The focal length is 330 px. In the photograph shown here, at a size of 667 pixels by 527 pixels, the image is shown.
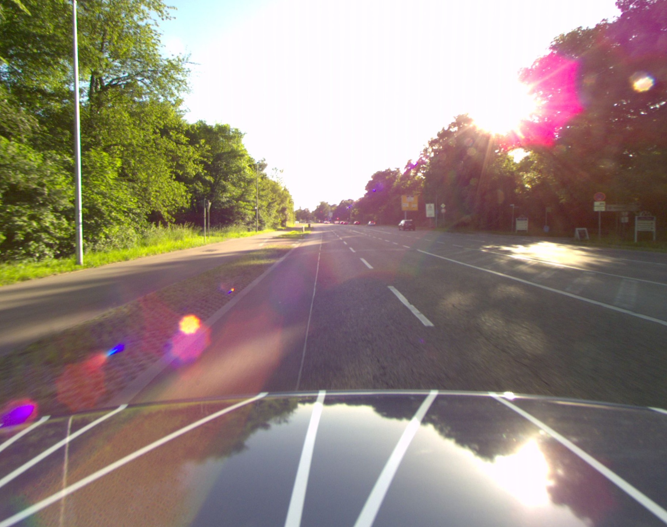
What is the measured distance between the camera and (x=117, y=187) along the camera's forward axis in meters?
14.1

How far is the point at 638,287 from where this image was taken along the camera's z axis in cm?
807

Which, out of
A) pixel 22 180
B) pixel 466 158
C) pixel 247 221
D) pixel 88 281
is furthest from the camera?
pixel 466 158

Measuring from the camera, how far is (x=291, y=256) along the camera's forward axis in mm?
16160

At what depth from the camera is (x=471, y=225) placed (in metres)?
50.1

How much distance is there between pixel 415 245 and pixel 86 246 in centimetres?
1726

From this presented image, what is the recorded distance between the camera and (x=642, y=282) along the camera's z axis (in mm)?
8841

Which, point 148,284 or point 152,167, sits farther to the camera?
point 152,167

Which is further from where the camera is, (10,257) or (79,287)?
(10,257)

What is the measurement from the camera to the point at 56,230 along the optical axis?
10.3 metres

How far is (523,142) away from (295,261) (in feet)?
96.4

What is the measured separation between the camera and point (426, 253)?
649 inches

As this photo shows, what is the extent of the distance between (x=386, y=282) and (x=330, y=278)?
65.2 inches

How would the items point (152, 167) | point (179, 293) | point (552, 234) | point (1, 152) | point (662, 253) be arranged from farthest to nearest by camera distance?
point (552, 234), point (152, 167), point (662, 253), point (1, 152), point (179, 293)

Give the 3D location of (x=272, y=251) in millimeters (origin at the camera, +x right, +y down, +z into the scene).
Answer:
(-3331, -704, 17990)

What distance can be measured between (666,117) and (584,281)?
1456 centimetres

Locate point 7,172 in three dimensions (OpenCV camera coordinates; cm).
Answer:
(-980, -273, 939)

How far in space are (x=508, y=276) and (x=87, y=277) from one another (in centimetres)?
1248

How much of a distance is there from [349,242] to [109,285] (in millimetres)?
18642

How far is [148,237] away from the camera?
1665 cm

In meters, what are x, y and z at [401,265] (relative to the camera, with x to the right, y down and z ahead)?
(2.52, 0.00, 12.44)

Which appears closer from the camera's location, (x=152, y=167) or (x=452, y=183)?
(x=152, y=167)

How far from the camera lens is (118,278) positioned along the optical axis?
967cm
